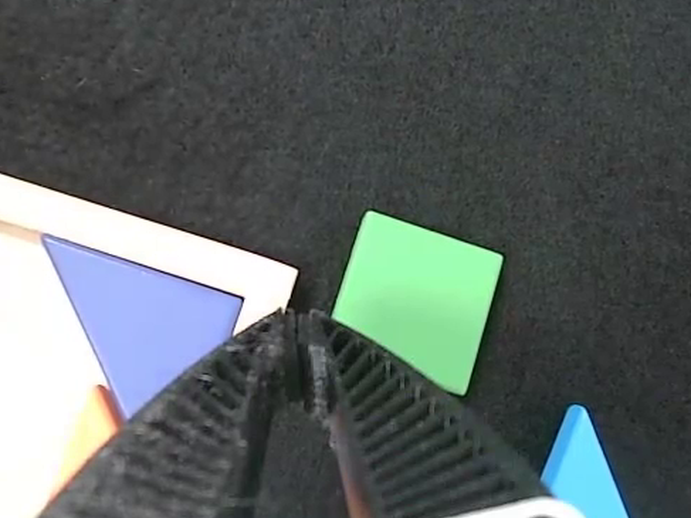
How far is pixel (x=200, y=2) from where the picture was taken?
[A] 0.166 metres [B] 0.337 metres
A
Can you estimate how far pixel (x=241, y=119) is from pixel (x=473, y=95)?
[A] 0.119 metres [B] 0.061 metres
B
Say how far pixel (x=436, y=240) is from pixel (x=480, y=10).
[A] 0.129 metres [B] 0.067 metres [C] 0.248 metres
B
How far is pixel (x=2, y=318) located from pixel (x=206, y=107)?
[A] 0.069 metres [B] 0.009 metres [C] 0.036 metres [D] 0.018 metres
A
